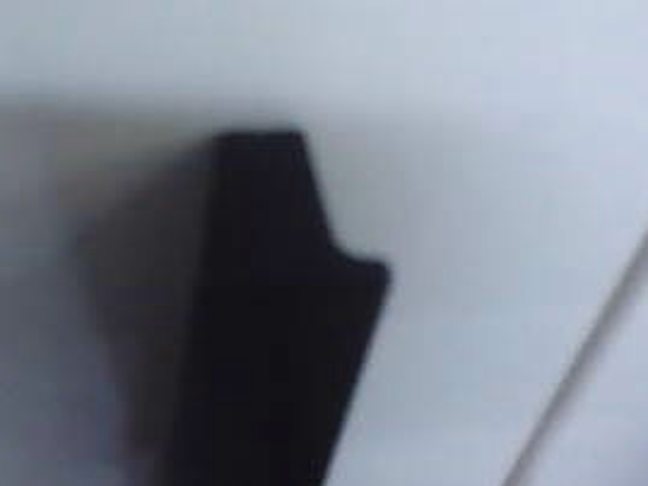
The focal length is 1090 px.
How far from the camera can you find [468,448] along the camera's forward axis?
0.379ft

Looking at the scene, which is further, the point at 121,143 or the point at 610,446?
the point at 610,446

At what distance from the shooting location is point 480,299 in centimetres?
9.7

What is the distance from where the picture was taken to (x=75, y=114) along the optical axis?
0.235ft

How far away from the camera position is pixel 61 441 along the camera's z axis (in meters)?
0.094

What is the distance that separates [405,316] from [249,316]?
0.032m

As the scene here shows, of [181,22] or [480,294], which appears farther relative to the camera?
[480,294]

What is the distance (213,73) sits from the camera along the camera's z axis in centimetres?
7.1

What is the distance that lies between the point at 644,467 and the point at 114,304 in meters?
0.067

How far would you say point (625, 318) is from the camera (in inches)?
4.08

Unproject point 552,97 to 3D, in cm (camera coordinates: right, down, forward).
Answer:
(1.7, -1.1, 8.0)

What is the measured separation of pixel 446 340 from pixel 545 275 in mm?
11

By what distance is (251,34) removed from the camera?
0.229 feet

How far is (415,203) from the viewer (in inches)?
3.36

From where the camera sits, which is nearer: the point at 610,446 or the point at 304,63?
the point at 304,63

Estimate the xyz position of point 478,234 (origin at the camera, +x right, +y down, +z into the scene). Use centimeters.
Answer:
(1.3, -0.1, 9.0)

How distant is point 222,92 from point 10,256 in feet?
0.064
